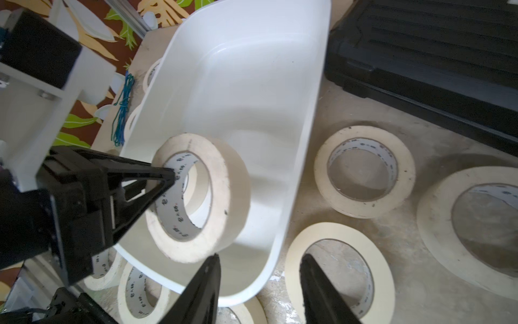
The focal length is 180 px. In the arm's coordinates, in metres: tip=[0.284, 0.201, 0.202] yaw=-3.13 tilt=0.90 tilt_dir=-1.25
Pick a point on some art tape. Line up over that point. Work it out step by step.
Art tape: pixel (187, 243)
Where the gripper would land: (303, 250)
Error right in the image ≈ -0.089 m
Error up in the image ≈ 0.008 m
Image right, in the arm's axes = (cos(yaw), sin(yaw)) = (cos(-3.13), sin(-3.13)) = (-1.000, -0.012)
Image up, in the arm's axes = (-sin(yaw), cos(yaw)) = (0.012, -1.000)
Move = error right × image right + error up × image up = -0.089 × (-1.000, -0.012) + 0.008 × (0.012, -1.000) = (0.089, -0.007) m
Target = tip + move = (0.284, 0.201) + (0.089, -0.007) = (0.373, 0.194) m
Length of the move = √(0.089² + (-0.007)²) = 0.089 m
Lined up before the move (within 0.02 m)? 0.089 ≥ 0.02, so no
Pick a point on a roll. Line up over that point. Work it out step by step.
Roll: pixel (369, 138)
Where the gripper would land: (303, 250)
Error right in the image ≈ 0.099 m
Error up in the image ≈ 0.130 m
Image right, in the arm's axes = (cos(yaw), sin(yaw)) = (cos(-3.13), sin(-3.13)) = (-1.000, -0.012)
Image up, in the arm's axes = (-sin(yaw), cos(yaw)) = (0.012, -1.000)
Move = error right × image right + error up × image up = 0.099 × (-1.000, -0.012) + 0.130 × (0.012, -1.000) = (-0.097, -0.131) m
Target = tip + move = (0.284, 0.201) + (-0.097, -0.131) = (0.187, 0.070) m
Length of the move = √((-0.097)² + (-0.131)²) = 0.163 m
Lined up before the move (within 0.02 m)? 0.163 ≥ 0.02, so no
